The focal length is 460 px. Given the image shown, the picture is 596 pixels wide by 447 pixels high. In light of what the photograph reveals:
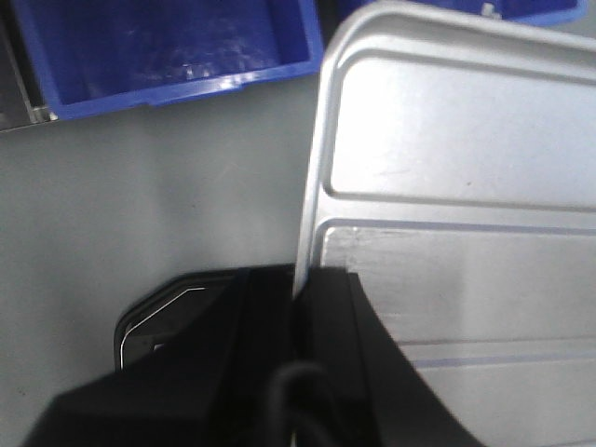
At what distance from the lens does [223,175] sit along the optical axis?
3.111 ft

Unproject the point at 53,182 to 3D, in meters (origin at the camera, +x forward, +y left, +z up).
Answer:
(0.912, 0.461, 0.040)

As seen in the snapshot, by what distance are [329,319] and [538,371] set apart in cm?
12.7

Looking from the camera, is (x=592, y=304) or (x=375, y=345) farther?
(x=592, y=304)

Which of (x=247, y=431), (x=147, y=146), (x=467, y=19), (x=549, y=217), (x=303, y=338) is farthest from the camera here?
(x=147, y=146)

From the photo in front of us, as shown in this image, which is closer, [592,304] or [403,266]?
[403,266]

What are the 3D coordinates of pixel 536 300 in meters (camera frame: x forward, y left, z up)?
(0.161, -0.087, -0.034)

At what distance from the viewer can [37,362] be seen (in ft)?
3.098

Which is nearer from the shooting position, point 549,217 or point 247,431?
point 247,431

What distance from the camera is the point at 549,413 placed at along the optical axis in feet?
0.602

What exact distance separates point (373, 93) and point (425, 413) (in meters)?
0.083

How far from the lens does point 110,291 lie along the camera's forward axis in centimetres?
95.4

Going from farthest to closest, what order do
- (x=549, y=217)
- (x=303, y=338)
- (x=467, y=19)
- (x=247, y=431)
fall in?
(x=549, y=217)
(x=467, y=19)
(x=303, y=338)
(x=247, y=431)

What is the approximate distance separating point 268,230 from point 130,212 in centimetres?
28.7

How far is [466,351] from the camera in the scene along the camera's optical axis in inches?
6.28

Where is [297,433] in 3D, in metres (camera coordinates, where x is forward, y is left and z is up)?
(0.073, -0.002, -0.037)

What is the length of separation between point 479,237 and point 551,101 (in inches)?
1.91

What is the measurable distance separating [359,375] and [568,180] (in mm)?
114

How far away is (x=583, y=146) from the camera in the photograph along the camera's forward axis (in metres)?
0.150

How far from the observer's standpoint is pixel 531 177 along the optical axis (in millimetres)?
139

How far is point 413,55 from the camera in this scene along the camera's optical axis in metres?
0.115

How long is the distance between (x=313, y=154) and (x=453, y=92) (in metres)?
0.041

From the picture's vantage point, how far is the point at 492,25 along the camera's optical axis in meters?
0.125
